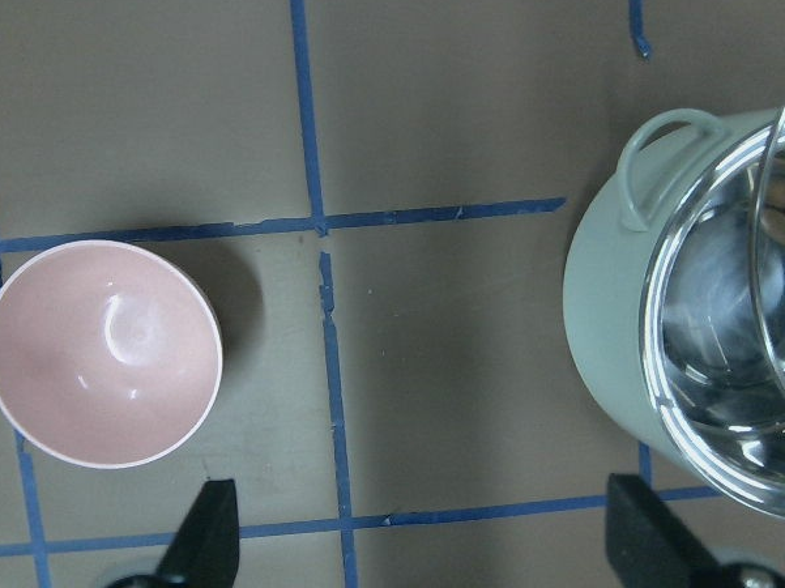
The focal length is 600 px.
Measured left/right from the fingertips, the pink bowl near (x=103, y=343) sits 209 mm left.
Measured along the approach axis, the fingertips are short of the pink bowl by 284 mm.
